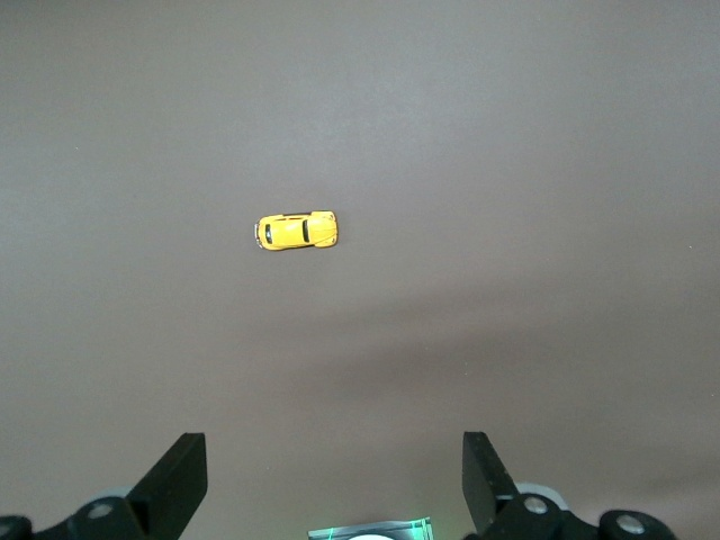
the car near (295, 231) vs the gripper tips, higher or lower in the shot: Higher.
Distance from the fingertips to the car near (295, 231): 42.4 cm.
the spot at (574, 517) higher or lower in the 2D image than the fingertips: Lower.
